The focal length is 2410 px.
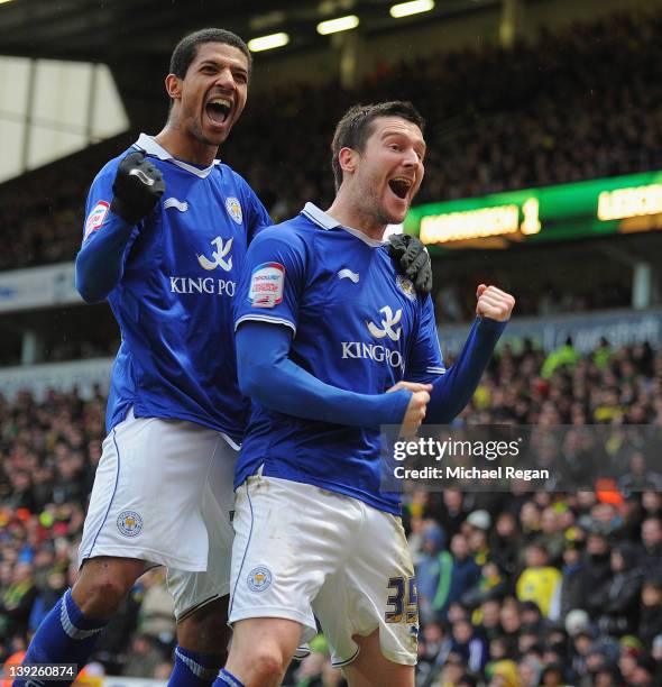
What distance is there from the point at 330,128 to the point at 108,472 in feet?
113

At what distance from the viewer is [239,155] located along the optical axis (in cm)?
3971

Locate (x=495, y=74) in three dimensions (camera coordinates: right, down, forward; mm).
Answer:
(2798, -4574, 40997)

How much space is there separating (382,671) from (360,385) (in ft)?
2.67

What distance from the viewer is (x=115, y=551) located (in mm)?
6859

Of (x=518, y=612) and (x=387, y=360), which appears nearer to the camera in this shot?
(x=387, y=360)

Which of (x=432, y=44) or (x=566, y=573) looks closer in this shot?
(x=566, y=573)

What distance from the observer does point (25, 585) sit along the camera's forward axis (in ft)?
75.8

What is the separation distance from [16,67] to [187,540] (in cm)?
3802

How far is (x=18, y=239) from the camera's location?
146 ft

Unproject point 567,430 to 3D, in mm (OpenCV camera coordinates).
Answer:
(1690, 622, 17232)

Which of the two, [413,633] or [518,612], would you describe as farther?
[518,612]

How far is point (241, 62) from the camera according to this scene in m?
7.50

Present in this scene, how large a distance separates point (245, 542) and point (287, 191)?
24.8 metres

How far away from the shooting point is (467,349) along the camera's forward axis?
6.94 m

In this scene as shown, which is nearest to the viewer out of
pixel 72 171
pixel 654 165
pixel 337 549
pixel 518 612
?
pixel 337 549

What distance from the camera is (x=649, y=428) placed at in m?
21.1

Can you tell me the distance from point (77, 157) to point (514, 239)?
926cm

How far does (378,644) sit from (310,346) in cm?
87

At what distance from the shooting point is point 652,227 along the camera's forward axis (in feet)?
105

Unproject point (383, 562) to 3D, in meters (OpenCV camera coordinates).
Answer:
(0.15, 0.61, 6.74)

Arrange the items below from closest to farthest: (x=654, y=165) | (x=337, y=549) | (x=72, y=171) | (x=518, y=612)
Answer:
(x=337, y=549), (x=518, y=612), (x=654, y=165), (x=72, y=171)

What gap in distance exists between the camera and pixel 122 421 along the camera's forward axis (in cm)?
727
